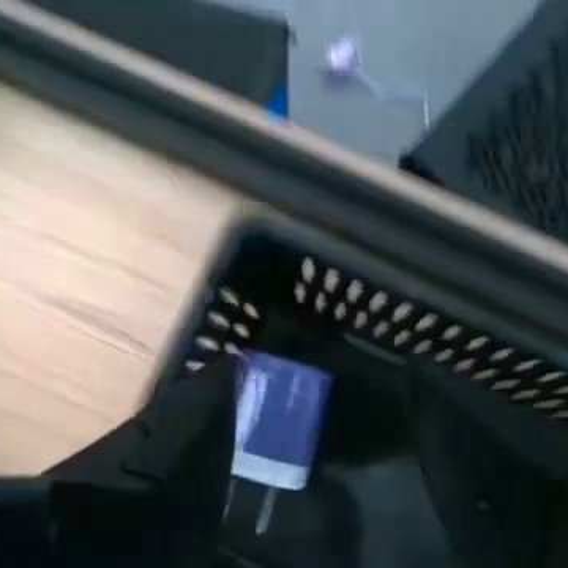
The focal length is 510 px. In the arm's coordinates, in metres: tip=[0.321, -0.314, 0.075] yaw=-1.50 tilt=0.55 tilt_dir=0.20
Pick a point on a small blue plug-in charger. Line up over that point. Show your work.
Small blue plug-in charger: at (280, 418)
Spot straight below the gripper: (317, 377)
Offset right in the picture ≈ -0.011 m
Offset up in the picture ≈ -0.010 m
Picture right, in the arm's axes = (cos(yaw), sin(yaw)) = (cos(-1.50), sin(-1.50)) = (0.071, -0.997)
Picture up, in the arm's axes = (-sin(yaw), cos(yaw)) = (0.997, 0.071)
Move = offset right * picture right + offset up * picture up = -0.011 * (0.071, -0.997) + (-0.010) * (0.997, 0.071) = (-0.011, 0.010) m
New position = tip + move = (0.321, -0.314) + (-0.011, 0.010) = (0.310, -0.304) m
Distance to move = sqrt((-0.011)^2 + 0.010^2) = 0.015 m
Lined up to begin with (within 0.02 m)? 0.015 < 0.02, so yes
